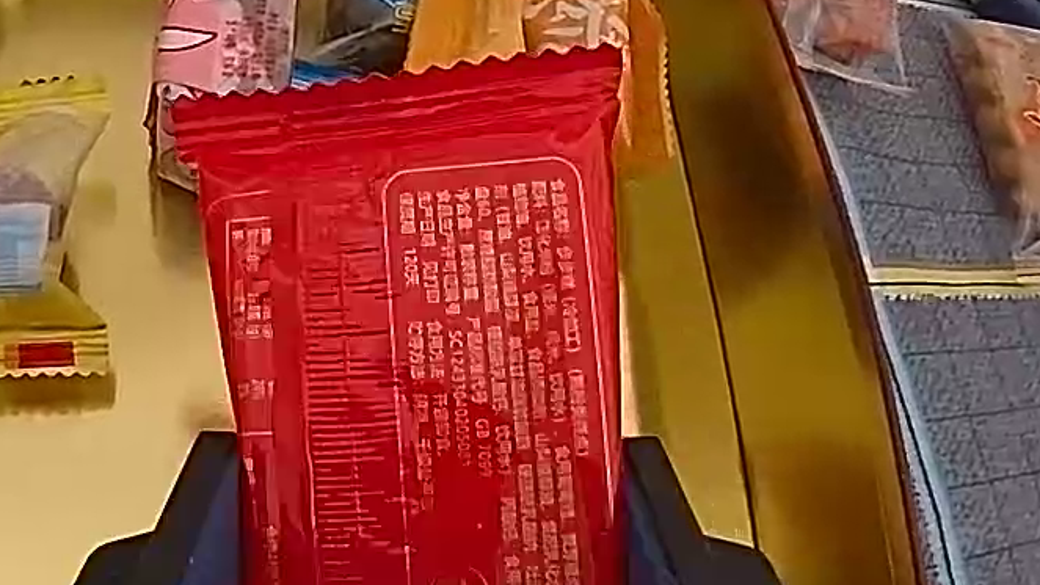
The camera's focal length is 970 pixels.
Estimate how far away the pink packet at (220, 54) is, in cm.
18.3
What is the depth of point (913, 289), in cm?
22.1
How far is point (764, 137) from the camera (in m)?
0.18
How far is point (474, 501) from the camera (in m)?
0.11
